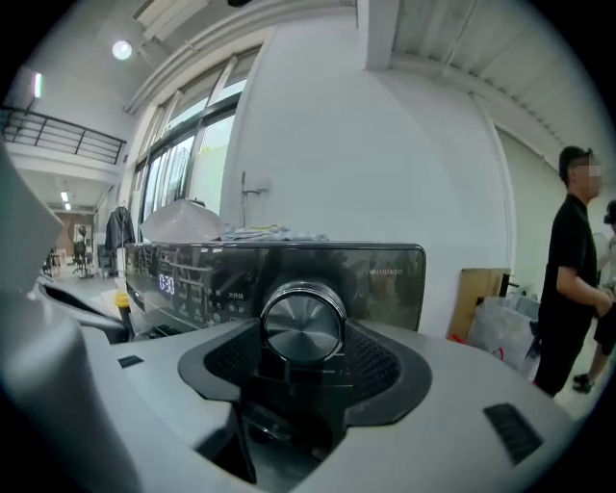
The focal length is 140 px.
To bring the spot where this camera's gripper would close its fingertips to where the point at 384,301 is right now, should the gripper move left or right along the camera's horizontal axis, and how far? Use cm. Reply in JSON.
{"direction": "right", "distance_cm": 7.0}

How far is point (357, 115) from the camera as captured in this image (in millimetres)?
775

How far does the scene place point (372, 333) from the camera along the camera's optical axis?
0.218ft

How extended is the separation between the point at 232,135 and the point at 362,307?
4.640 ft

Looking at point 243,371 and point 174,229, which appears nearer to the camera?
point 243,371

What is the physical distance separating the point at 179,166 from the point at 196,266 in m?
2.304

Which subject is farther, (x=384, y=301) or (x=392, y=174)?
(x=392, y=174)

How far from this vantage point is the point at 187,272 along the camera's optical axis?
13.3cm

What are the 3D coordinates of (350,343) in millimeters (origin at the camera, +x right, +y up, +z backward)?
(29, -62, -81)

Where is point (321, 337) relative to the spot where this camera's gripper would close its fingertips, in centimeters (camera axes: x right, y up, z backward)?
(1.8, -0.9, 1.6)

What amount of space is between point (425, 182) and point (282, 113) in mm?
1117

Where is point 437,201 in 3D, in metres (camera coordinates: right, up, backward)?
(0.833, 0.286, -0.719)

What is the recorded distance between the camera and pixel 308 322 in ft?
0.301

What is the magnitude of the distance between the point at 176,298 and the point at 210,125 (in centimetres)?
228.4

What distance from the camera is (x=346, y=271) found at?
0.362 feet

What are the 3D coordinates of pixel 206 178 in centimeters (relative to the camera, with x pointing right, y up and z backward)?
(-107.9, 74.0, -132.2)

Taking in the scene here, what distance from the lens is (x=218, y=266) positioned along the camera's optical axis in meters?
0.125

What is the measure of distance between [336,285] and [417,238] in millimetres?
919

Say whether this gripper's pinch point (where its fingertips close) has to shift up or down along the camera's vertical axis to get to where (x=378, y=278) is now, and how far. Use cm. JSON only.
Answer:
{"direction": "up", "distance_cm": 2.8}

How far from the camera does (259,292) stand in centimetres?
11.7

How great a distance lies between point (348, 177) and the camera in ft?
2.672

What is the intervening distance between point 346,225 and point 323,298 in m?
0.789

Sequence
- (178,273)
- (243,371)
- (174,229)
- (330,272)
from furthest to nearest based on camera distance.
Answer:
(174,229) → (178,273) → (330,272) → (243,371)

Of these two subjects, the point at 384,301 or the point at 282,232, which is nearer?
the point at 384,301

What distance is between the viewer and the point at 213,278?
0.412 ft

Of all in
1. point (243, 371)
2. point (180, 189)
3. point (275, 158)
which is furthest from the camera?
point (180, 189)

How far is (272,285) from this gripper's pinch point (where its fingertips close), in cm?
3.1
